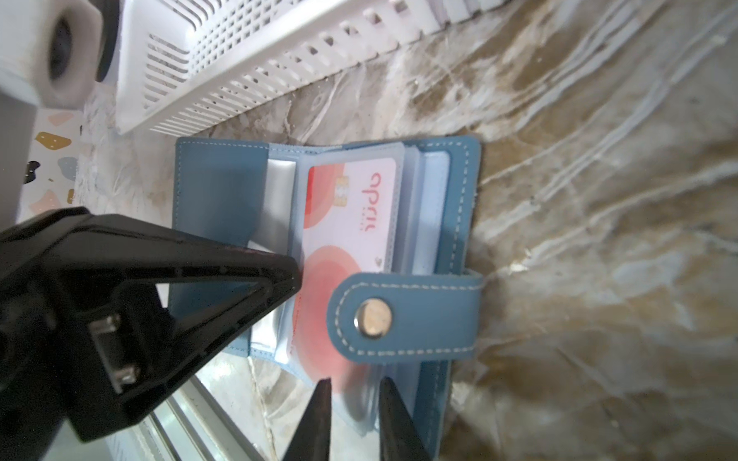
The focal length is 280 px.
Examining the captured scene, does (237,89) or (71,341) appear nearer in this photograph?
(71,341)

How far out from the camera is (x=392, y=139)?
11.5 centimetres

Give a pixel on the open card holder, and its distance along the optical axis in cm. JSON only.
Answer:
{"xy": [217, 190], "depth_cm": 14.0}

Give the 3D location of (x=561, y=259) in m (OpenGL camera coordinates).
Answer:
(0.054, -0.008, -0.082)

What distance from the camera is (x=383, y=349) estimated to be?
0.070 m

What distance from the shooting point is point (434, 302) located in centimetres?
7.6

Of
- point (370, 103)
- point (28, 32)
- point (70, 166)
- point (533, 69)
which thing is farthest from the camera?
point (70, 166)

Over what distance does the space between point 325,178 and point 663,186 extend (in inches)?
4.03

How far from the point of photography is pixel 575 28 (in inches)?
3.31

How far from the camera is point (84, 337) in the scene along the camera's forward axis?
79mm

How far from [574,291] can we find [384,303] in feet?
0.175

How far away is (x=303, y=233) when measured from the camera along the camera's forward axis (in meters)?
0.127

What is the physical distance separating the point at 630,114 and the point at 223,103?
0.568ft

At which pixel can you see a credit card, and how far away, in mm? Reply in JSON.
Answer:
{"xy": [350, 221], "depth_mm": 107}

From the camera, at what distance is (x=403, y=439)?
67 millimetres

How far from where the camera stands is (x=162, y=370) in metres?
0.102

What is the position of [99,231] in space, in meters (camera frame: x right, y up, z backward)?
(-0.097, 0.000, -0.095)

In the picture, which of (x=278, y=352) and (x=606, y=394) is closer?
(x=606, y=394)

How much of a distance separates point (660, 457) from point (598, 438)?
11mm
